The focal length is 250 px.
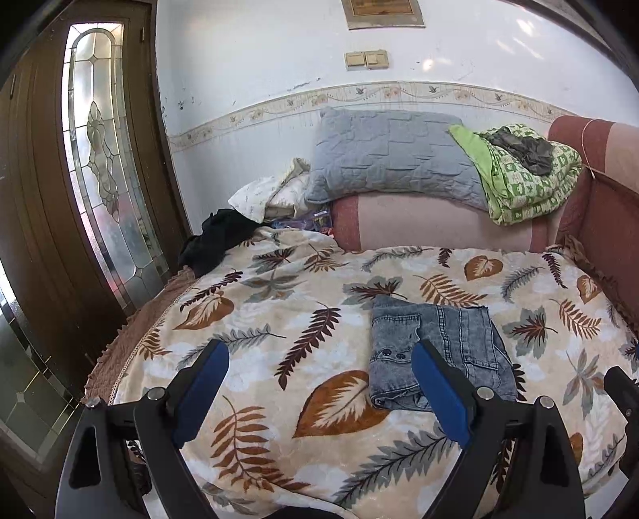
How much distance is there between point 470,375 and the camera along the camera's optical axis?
274mm

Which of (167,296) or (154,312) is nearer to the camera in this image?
(154,312)

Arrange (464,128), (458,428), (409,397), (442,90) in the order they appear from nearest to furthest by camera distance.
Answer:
1. (458,428)
2. (409,397)
3. (464,128)
4. (442,90)

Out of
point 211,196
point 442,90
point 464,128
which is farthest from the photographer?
point 211,196

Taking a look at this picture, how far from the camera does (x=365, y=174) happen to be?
72.6 centimetres

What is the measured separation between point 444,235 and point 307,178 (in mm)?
516

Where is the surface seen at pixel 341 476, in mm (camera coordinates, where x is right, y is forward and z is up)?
(28, 219, -271)

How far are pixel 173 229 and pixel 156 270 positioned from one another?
246mm

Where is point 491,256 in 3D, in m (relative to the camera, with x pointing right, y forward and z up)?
(0.530, 0.631, 0.016)

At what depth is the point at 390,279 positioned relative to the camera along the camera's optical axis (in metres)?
0.611

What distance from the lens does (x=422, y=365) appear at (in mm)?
99

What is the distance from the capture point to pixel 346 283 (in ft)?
2.040

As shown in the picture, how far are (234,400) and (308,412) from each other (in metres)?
0.125

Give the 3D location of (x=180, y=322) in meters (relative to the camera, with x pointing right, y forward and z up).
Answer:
(-0.347, 0.532, -0.151)

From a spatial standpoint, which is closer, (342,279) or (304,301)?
(304,301)

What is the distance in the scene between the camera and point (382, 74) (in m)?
0.772

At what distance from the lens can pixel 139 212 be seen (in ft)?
3.090

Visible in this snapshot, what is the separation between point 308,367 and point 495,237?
69.8 centimetres

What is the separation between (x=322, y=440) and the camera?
0.267m

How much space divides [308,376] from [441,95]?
1066 mm

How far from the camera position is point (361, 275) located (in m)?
0.649

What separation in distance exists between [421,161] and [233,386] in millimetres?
757

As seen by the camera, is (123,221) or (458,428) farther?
(123,221)
